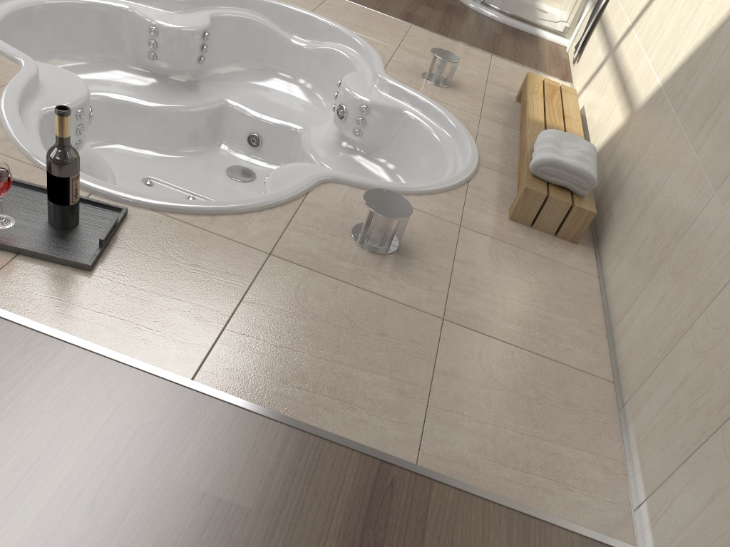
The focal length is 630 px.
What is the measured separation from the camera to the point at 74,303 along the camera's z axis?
138 cm

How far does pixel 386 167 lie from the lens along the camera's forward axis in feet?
9.80

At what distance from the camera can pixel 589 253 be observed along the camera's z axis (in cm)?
221

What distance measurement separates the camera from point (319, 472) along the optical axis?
1.23 m

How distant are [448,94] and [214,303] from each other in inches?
75.3

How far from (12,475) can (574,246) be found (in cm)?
181

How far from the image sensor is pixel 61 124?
4.54 ft

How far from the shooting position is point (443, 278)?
72.6 inches

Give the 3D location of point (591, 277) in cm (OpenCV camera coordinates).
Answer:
(75, 1, 209)

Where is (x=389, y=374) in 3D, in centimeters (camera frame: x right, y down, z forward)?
(6, 24, 149)

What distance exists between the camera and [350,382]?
1436 millimetres

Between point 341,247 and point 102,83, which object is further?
point 102,83

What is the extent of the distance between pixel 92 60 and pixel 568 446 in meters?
2.67

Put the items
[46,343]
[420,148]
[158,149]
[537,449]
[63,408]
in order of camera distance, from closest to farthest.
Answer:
[63,408]
[46,343]
[537,449]
[420,148]
[158,149]

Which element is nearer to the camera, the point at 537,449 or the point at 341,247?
the point at 537,449

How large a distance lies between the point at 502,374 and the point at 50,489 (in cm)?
103

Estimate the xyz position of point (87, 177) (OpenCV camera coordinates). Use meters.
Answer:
(-0.75, -0.26, 1.70)

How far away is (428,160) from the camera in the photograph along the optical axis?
280 centimetres

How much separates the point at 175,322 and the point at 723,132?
1466mm

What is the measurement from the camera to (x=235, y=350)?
141 cm

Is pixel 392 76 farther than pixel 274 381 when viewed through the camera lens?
Yes

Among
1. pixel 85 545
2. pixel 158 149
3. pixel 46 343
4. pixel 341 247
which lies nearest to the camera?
pixel 85 545

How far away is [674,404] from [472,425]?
45cm
